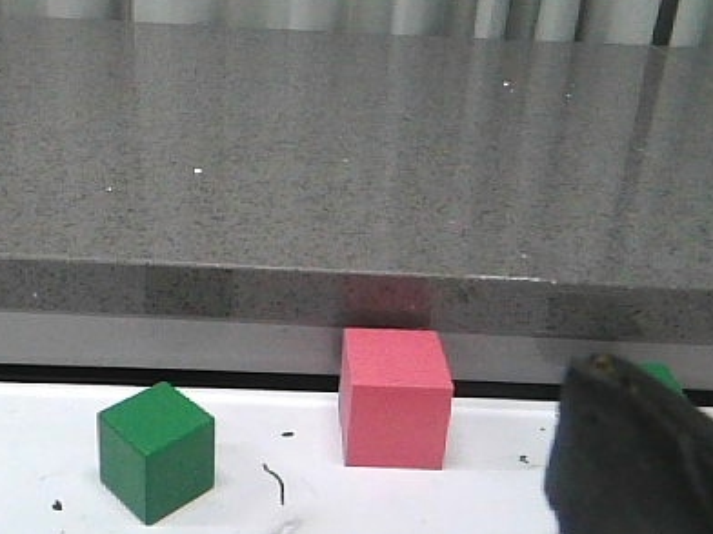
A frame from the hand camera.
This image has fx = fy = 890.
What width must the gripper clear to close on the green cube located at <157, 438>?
About 74 millimetres
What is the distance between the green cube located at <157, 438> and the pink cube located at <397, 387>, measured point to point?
About 138 millimetres
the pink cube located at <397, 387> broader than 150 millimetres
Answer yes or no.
No
